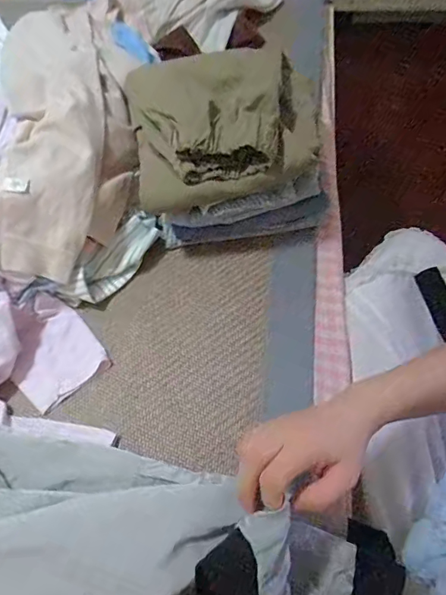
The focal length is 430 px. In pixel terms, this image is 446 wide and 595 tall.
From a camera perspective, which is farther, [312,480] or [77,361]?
[77,361]

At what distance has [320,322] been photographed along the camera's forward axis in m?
0.546

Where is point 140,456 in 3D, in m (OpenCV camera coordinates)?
(-0.086, 0.165, 0.447)

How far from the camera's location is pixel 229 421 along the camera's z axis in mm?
474

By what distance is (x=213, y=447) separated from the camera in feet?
1.508

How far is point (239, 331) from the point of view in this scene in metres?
0.529

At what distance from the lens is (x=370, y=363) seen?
50.3cm

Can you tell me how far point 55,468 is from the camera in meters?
0.442

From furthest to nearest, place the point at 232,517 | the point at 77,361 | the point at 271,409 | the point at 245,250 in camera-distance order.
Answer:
the point at 245,250
the point at 77,361
the point at 271,409
the point at 232,517

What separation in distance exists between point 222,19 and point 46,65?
0.360 meters

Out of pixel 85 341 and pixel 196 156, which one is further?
pixel 85 341

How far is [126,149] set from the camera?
0.604 m

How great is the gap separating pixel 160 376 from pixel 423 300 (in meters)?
0.341

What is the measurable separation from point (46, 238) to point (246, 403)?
0.307 meters

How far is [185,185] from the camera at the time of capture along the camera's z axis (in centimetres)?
50.8

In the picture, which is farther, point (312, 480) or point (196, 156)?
point (196, 156)

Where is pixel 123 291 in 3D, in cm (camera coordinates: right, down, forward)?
(-13.2, -0.7, 57.1)

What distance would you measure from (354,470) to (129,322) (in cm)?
32.4

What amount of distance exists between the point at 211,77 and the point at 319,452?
45.5 cm

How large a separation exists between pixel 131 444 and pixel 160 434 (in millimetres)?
34

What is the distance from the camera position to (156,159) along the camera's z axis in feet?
1.689

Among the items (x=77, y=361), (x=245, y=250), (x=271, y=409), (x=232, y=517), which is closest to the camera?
(x=232, y=517)

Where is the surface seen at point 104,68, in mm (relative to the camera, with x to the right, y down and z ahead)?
(-166, -321, 602)
